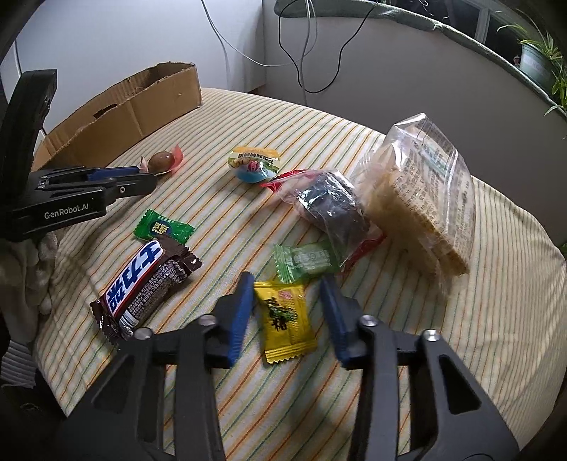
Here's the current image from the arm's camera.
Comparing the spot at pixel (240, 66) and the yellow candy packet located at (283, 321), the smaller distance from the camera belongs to the yellow candy packet located at (283, 321).
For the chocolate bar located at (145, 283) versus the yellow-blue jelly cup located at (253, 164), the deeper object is the yellow-blue jelly cup.
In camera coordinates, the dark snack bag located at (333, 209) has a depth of 12 centimetres.
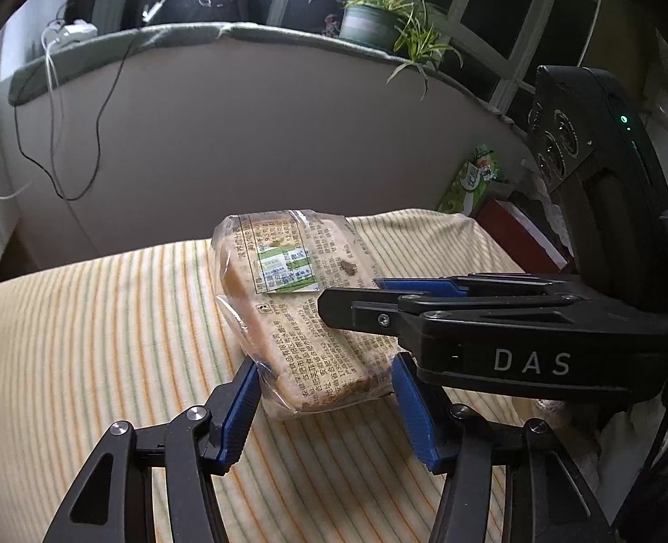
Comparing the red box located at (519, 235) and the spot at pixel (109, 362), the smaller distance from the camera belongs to the spot at pixel (109, 362).
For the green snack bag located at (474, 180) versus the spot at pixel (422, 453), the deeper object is the green snack bag located at (474, 180).
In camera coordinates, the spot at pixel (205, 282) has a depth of 19 centimetres.
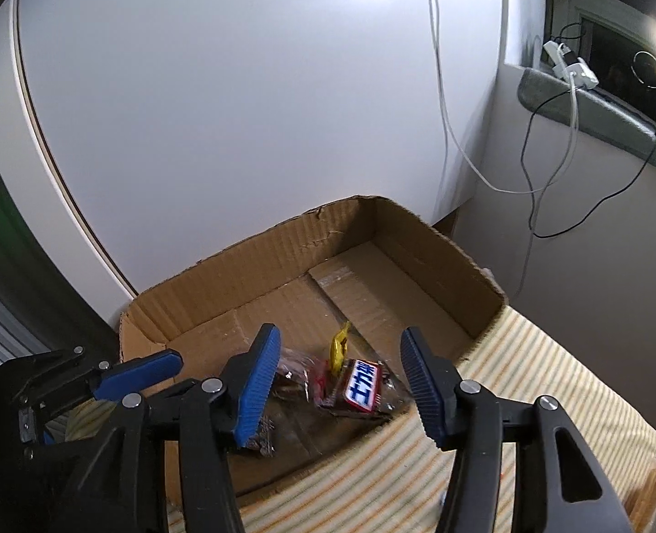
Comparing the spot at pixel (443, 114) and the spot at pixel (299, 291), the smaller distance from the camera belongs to the spot at pixel (299, 291).
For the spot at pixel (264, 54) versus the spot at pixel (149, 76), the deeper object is the spot at pixel (264, 54).
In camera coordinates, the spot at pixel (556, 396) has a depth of 16 centimetres.
